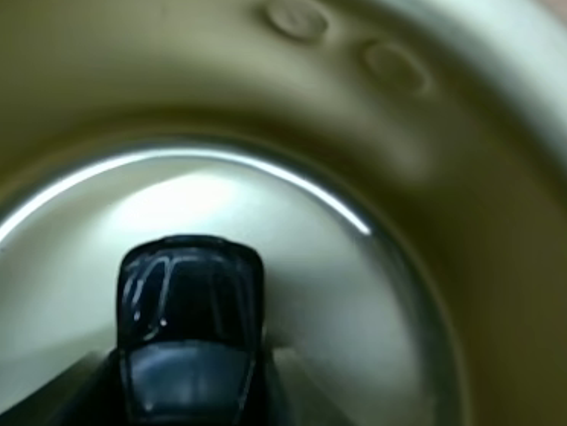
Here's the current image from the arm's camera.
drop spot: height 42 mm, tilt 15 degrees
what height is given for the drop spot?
42 mm
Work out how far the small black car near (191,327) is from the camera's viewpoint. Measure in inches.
~4.1 in.
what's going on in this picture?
a small black toy car is at the gripper's fingers inside a shiny round metal pot or bowl.
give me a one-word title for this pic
car
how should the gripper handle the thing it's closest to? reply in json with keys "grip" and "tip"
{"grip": "gentle pinch on both sides", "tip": "lift it straight up so it clears the metal walls"}
